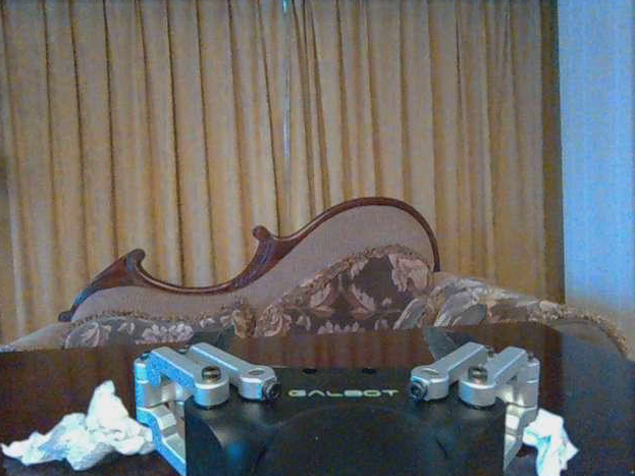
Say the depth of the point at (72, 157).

About 2.212 metres.

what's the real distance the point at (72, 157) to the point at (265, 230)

About 1.281 metres.

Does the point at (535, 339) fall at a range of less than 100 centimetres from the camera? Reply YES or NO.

YES.

